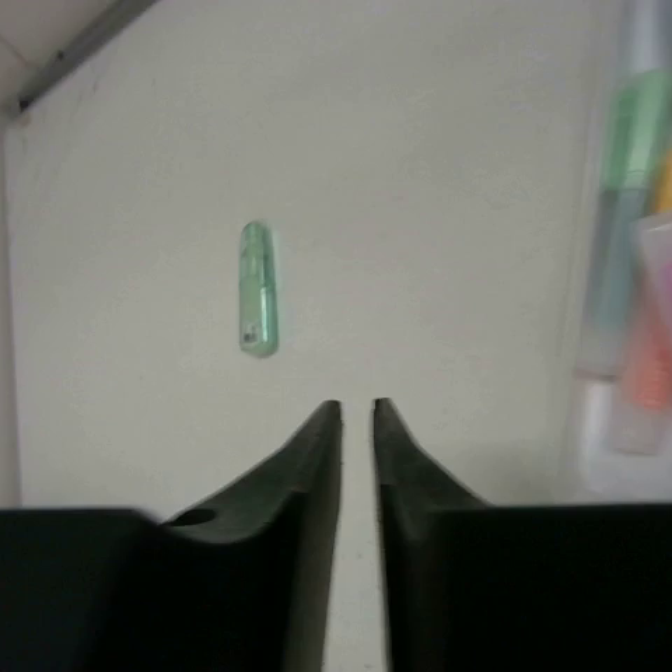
Aligning the TCP with the orange-capped highlighter at (647,388) requires a shift to the right.
The distance between the lens and the orange-capped highlighter at (647,388) is 213 millimetres.
